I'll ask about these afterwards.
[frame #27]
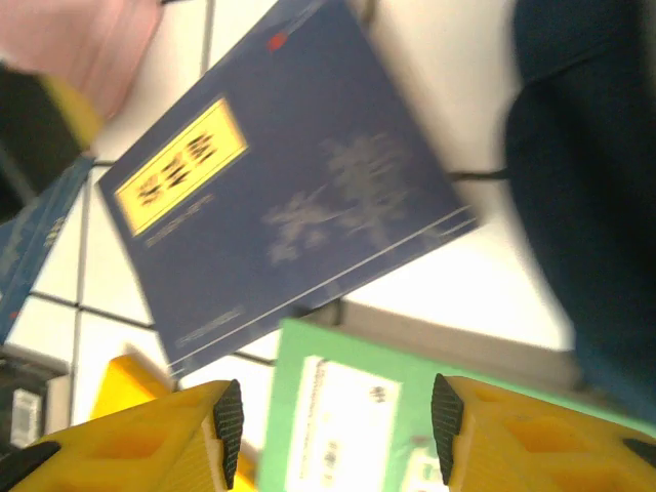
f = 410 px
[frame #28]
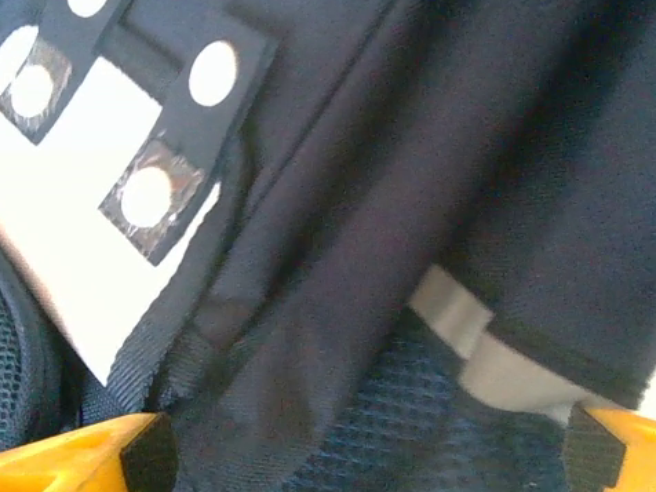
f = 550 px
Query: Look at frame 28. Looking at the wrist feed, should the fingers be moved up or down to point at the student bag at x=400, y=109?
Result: Up
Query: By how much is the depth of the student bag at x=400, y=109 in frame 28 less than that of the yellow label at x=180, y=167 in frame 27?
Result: 11.3 centimeters
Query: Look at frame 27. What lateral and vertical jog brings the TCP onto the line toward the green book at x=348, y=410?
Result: Right by 0.7 centimeters; down by 7.2 centimeters
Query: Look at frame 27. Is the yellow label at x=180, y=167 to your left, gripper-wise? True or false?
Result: True
